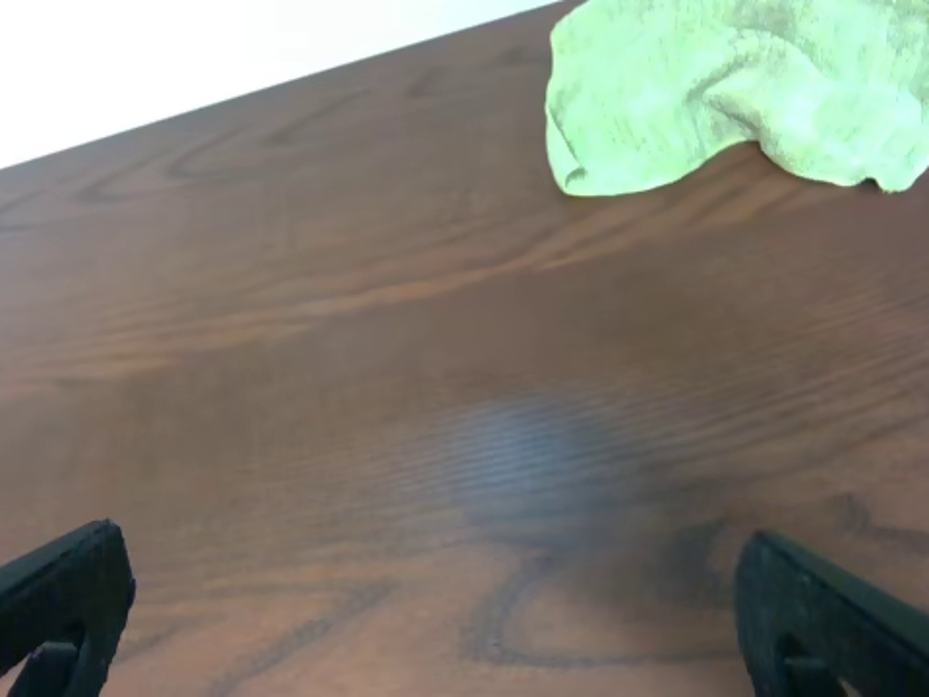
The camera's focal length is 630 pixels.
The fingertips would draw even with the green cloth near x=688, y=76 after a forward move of 38.0 centimeters.
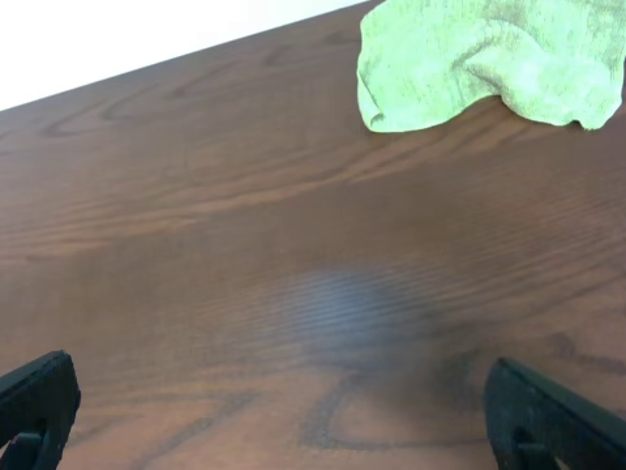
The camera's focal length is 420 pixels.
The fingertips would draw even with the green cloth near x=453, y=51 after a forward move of 37.9 centimeters.
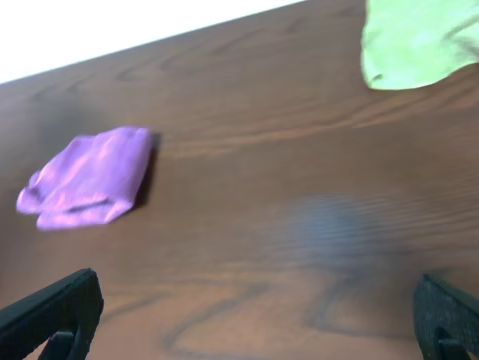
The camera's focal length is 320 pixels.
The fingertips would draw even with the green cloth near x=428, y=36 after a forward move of 35.7 centimeters.
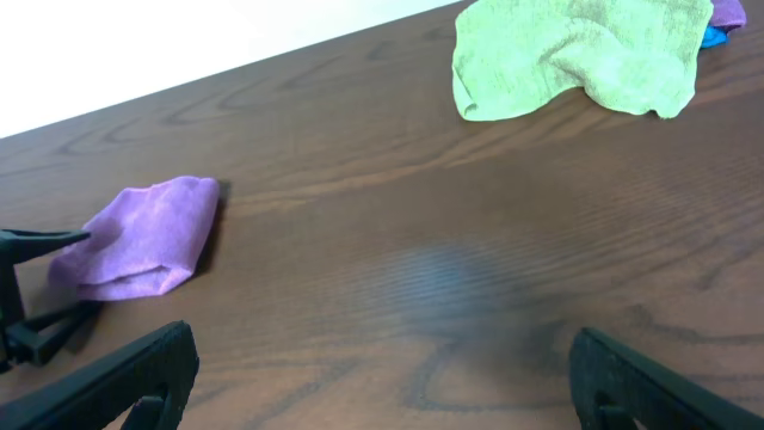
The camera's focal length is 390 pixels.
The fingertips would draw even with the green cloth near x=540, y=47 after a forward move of 37.9 centimeters.
